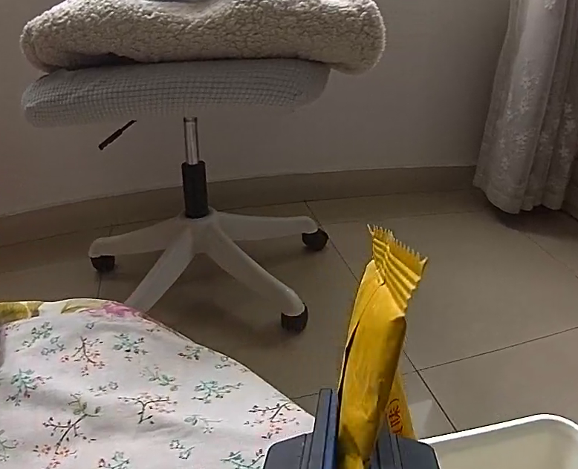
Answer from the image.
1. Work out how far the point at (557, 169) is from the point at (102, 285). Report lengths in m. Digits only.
1.348
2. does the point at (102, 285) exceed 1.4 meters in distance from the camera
No.
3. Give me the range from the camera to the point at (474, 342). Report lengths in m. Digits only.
0.841
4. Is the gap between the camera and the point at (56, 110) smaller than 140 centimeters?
Yes.
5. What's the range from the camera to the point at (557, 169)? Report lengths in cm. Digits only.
126.0
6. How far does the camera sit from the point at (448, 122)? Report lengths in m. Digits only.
1.438
